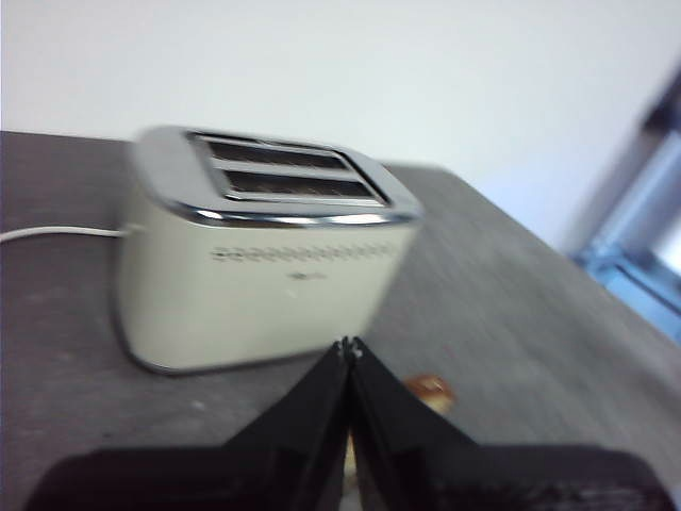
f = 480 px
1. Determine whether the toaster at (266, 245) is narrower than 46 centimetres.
yes
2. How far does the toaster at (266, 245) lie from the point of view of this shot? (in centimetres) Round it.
approx. 37 centimetres
